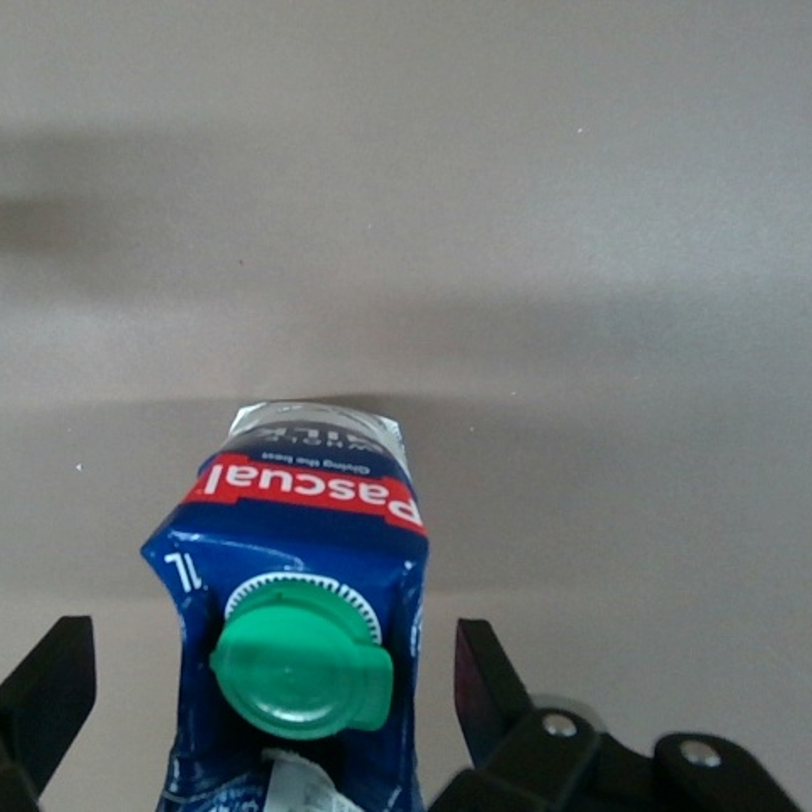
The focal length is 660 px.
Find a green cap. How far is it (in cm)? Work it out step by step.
Location: (300, 667)
Opposite edges: (225, 625), (389, 707)
Span in pixels = sqrt((389 - 225)^2 + (707 - 625)^2) = 183 px
True span: about 3.5 cm
Distance from the camera = focal length * true span / span in pixels = 660 * 3.5 / 183 = 12.6 cm
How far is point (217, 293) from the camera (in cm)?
30.1
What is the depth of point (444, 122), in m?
0.29
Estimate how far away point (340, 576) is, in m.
0.13
